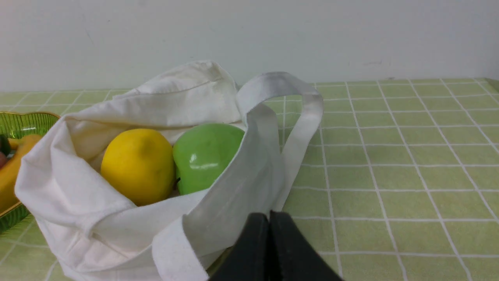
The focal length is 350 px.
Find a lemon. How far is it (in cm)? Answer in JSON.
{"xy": [137, 167], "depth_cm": 29.6}
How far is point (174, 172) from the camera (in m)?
0.323
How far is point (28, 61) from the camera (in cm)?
60.3
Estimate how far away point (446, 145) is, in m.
0.426
